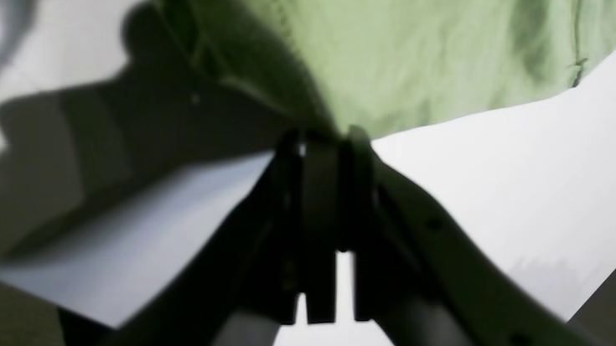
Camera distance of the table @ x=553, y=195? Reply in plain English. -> The camera is 27.5cm from the table @ x=553, y=195.
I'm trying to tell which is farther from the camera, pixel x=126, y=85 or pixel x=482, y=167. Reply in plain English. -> Pixel x=482, y=167 is further away.
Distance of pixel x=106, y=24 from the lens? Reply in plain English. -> About 10.7cm.
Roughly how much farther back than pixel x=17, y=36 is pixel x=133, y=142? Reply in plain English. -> Something like 2.5cm.
